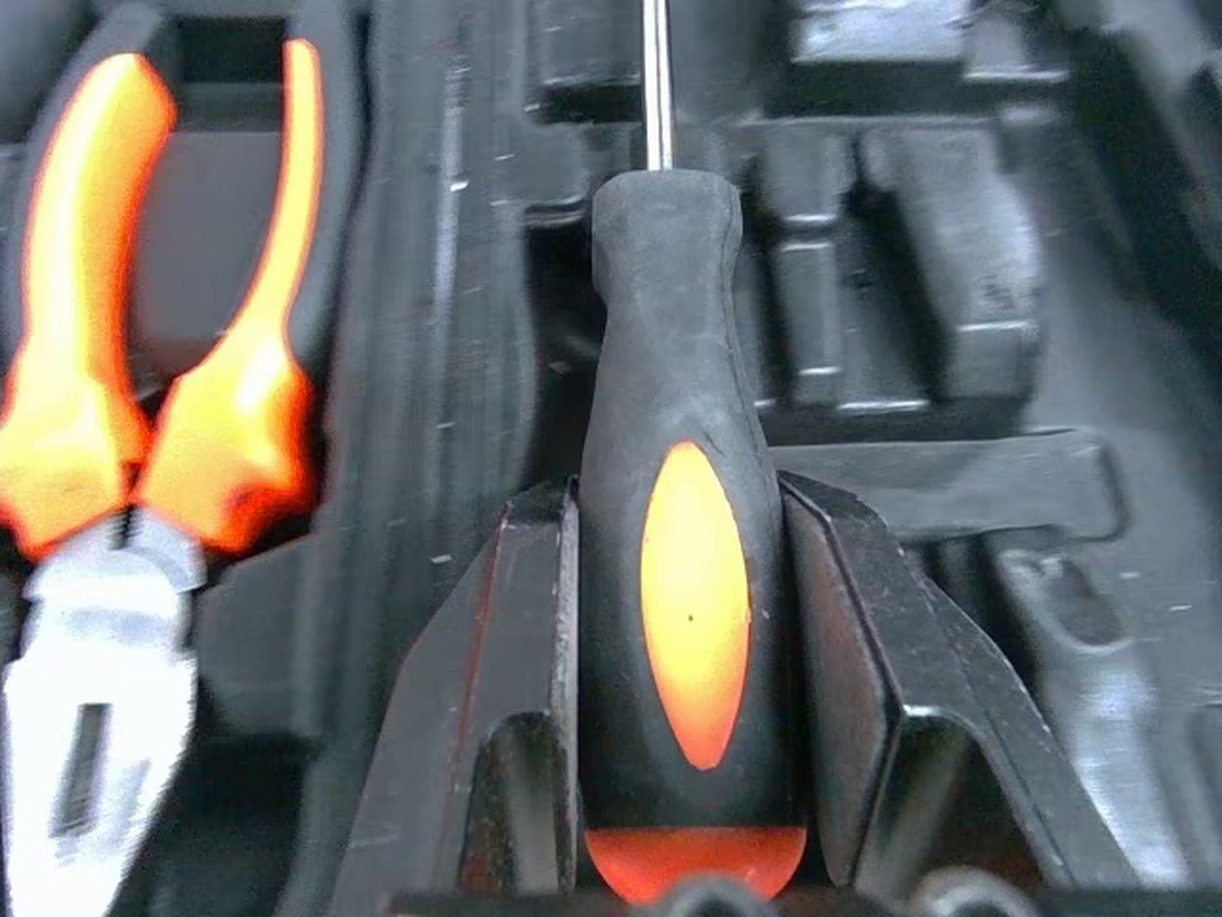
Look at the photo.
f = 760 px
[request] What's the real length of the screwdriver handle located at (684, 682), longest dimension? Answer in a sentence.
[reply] The longest visible dimension of the screwdriver handle located at (684, 682) is 3.0 inches.
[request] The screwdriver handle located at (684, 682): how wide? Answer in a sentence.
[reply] The screwdriver handle located at (684, 682) measures 0.8 inches across.
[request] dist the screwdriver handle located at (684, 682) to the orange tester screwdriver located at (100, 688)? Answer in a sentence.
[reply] The distance of the screwdriver handle located at (684, 682) from the orange tester screwdriver located at (100, 688) is about 2.7 inches.
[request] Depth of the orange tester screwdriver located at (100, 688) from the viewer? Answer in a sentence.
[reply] The orange tester screwdriver located at (100, 688) appears at a camera distance of 3.4 inches.
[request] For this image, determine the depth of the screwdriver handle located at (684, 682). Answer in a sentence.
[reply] The camera sees the screwdriver handle located at (684, 682) at a depth of 2.9 inches.
